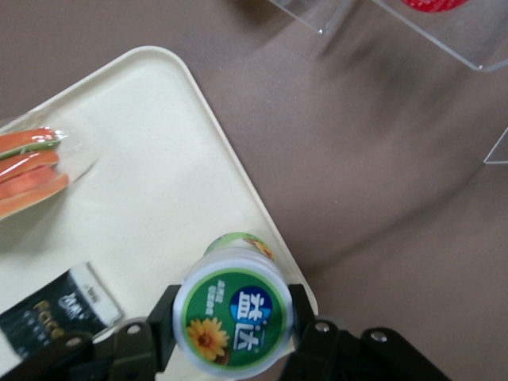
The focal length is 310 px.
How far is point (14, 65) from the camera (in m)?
0.247
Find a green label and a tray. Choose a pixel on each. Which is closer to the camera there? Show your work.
Green label: at (233, 317), depth ~ 13.2 cm
Tray: at (168, 186), depth ~ 24.8 cm
Comparison: 13.2 < 24.8
Closer: green label
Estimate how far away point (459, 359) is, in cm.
25.1
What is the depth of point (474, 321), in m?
0.249
